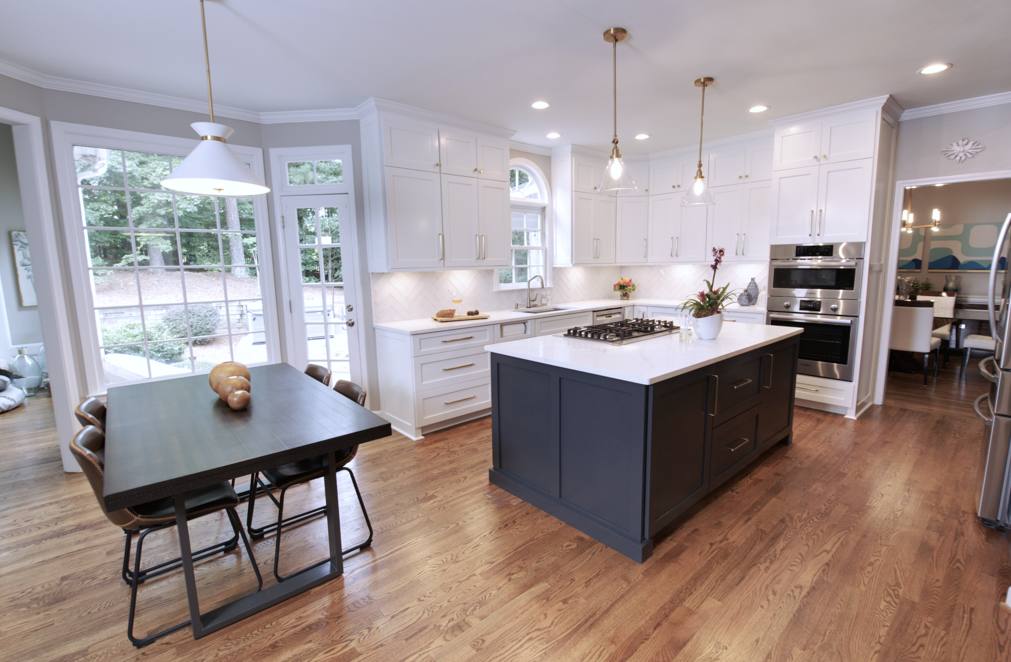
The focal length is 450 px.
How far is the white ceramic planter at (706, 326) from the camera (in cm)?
286.5
